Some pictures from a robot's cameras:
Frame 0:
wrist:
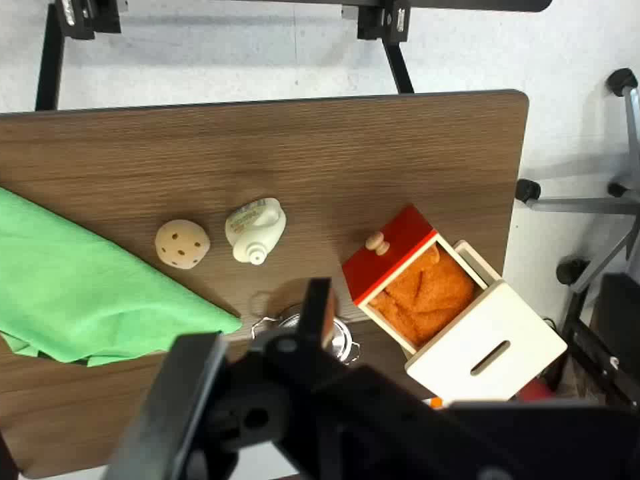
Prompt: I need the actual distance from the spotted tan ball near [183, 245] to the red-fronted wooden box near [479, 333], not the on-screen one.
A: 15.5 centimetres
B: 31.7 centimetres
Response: B

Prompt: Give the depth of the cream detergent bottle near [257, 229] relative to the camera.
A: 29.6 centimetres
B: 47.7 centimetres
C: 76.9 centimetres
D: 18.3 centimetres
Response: B

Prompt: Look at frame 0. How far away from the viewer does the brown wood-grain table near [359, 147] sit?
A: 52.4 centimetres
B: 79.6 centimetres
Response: A

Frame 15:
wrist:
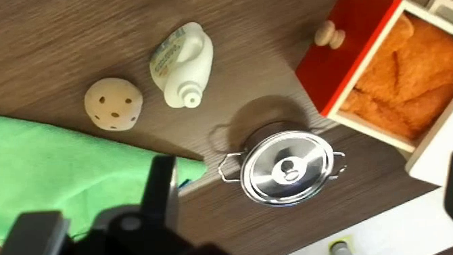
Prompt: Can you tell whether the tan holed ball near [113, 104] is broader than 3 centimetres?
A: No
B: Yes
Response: B

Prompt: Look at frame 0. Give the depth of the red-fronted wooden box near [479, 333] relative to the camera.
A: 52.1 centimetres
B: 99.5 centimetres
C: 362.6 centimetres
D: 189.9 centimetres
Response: A

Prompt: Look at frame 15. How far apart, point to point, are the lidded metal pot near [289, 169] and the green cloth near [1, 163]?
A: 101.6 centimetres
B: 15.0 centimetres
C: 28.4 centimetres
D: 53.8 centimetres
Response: C

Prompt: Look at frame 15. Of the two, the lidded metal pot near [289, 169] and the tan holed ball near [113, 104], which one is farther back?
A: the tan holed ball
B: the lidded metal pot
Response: B

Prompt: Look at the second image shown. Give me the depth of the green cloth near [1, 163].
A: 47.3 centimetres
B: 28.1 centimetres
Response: A

